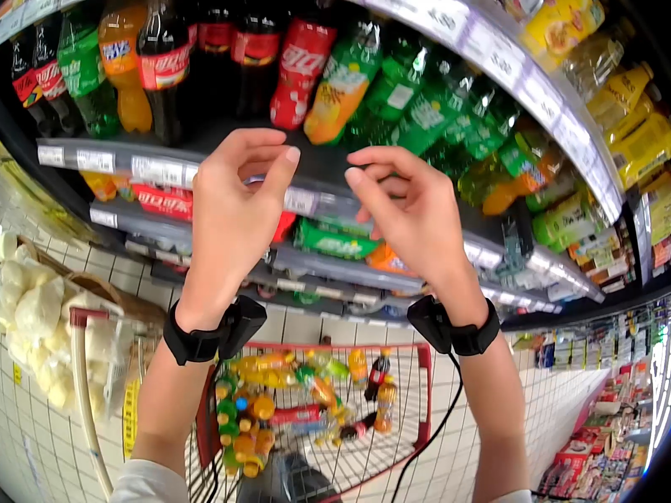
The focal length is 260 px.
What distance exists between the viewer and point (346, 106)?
0.31m

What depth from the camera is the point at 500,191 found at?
43.6 cm

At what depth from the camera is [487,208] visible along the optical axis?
1.567 ft

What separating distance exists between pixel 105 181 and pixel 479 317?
74.3cm

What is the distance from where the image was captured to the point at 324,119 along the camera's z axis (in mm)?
329

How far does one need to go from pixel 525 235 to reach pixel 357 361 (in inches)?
23.57

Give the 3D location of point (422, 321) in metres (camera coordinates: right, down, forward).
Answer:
(0.091, 0.072, 0.251)

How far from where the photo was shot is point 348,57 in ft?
0.79

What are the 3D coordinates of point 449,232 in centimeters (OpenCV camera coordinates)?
(8.8, -1.4, 18.6)

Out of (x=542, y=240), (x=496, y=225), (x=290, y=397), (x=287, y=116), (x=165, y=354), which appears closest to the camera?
(x=165, y=354)

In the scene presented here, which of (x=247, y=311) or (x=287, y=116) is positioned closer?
(x=247, y=311)

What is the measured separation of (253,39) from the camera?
21.6 cm

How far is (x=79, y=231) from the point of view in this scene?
49.1 cm

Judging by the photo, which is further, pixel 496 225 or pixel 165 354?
pixel 496 225

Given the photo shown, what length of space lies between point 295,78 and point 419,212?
0.24 m

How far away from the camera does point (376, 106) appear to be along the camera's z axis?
305mm

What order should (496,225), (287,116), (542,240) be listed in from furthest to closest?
(496,225), (542,240), (287,116)

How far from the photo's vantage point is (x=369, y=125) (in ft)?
1.11

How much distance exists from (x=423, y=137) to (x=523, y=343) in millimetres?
1607

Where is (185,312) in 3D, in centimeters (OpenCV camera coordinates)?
(-11.7, 4.8, 17.5)

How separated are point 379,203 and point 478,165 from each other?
34.9 cm

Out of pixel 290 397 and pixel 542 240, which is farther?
pixel 290 397

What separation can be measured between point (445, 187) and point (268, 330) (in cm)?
123.1
